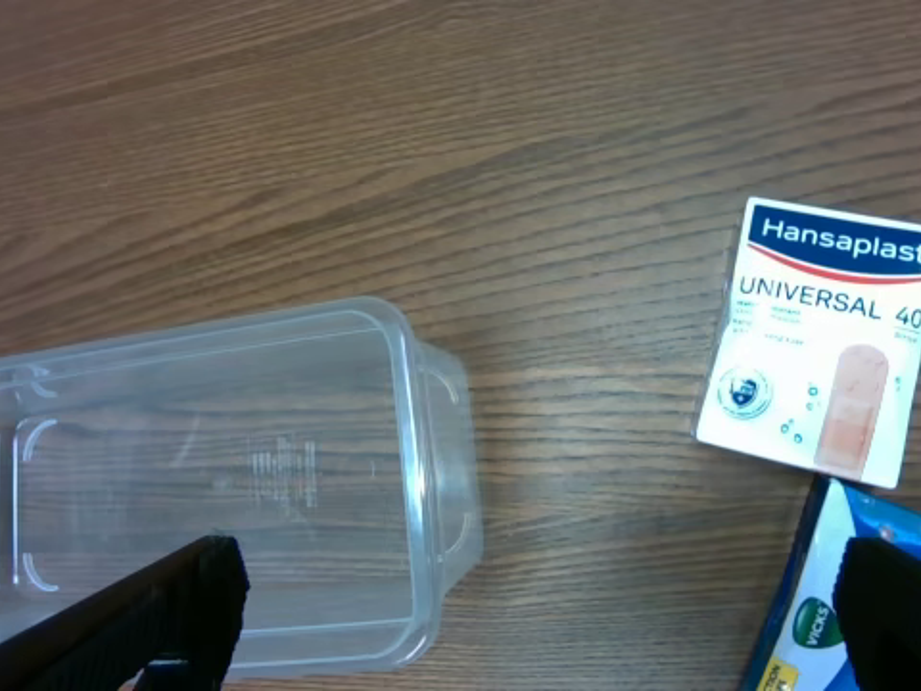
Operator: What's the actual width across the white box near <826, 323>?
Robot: 8 cm
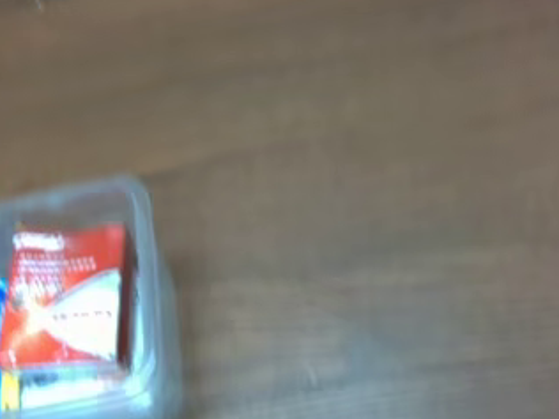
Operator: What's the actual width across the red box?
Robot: 7 cm
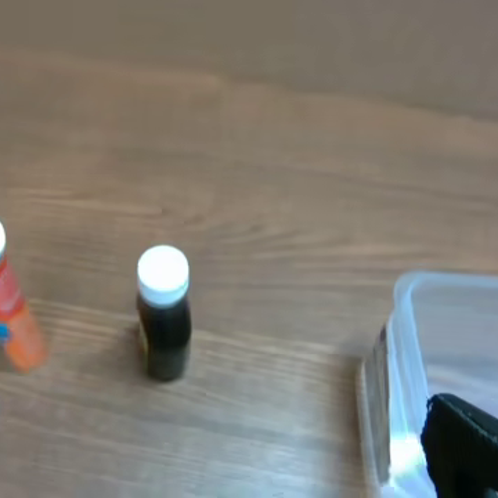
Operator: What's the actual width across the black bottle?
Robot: 3 cm
